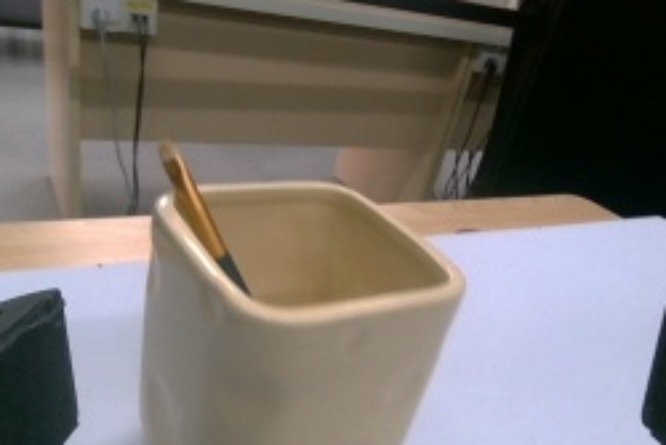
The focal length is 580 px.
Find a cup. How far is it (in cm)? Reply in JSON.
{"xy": [289, 369], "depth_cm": 15.5}
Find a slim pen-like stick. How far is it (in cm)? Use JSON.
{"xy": [190, 203], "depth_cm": 19.3}
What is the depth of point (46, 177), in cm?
204.1
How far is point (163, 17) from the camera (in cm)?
138.9
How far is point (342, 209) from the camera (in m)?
0.226
